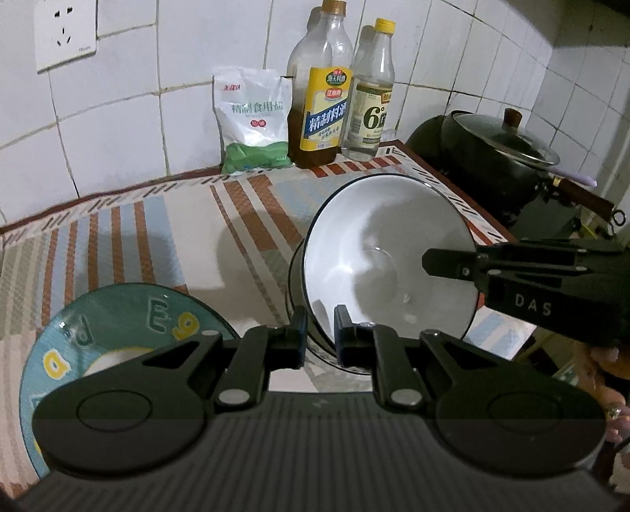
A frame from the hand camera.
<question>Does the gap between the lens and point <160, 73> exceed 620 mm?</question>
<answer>No</answer>
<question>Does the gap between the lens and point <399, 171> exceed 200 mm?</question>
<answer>Yes</answer>
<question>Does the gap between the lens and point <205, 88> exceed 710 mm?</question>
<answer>No</answer>
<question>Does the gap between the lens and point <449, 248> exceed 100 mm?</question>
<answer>Yes</answer>
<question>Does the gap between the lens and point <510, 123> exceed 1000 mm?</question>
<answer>No</answer>
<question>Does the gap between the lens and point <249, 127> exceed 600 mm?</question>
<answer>No</answer>
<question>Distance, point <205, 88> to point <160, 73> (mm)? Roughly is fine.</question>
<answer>68 mm</answer>
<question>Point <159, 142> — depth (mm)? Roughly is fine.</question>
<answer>Somewhere near 354 mm.</answer>
